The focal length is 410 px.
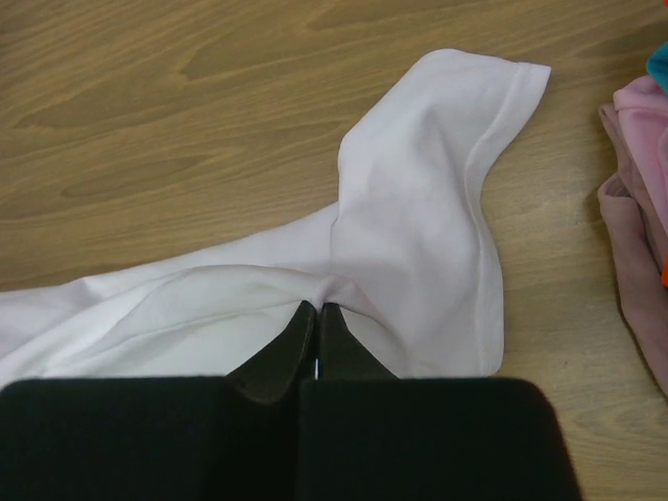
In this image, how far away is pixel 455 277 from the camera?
22.2 centimetres

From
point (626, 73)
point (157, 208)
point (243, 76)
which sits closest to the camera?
point (626, 73)

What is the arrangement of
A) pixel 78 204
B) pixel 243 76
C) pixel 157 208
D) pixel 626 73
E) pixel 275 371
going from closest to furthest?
pixel 275 371
pixel 626 73
pixel 243 76
pixel 157 208
pixel 78 204

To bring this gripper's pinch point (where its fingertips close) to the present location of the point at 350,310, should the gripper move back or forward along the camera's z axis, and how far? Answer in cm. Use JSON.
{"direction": "forward", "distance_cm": 2.1}

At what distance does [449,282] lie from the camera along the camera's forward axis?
221 mm

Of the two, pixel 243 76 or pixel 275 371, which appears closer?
pixel 275 371

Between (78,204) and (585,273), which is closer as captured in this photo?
(585,273)

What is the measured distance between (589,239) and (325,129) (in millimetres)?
177

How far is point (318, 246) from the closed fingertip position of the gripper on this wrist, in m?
0.118

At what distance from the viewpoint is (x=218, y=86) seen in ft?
1.007

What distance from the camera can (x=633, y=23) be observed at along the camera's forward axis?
0.224 meters

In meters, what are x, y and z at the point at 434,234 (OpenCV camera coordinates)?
(0.053, -0.010, 0.223)

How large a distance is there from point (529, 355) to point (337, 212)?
14.6cm

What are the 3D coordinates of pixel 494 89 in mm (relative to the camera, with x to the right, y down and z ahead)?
(88, -91, 226)

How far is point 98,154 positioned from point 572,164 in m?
0.357

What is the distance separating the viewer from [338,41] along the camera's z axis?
27.7 cm

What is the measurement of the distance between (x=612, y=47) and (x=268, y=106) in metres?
0.215

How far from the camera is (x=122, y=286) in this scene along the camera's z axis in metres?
0.313

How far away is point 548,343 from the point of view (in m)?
0.240

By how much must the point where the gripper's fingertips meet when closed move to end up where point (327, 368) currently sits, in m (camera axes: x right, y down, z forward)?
(0.004, 0.004, -0.065)

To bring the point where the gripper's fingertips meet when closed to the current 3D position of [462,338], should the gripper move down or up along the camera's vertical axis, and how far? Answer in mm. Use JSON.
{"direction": "down", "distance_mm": 29}

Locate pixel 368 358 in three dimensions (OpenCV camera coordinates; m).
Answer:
(0.007, 0.023, 0.090)

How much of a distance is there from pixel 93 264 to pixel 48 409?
1.199 ft

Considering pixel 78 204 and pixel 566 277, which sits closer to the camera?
pixel 566 277

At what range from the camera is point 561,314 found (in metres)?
0.238

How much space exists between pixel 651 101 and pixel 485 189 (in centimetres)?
8.8

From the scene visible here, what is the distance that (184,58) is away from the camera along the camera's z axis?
0.316m
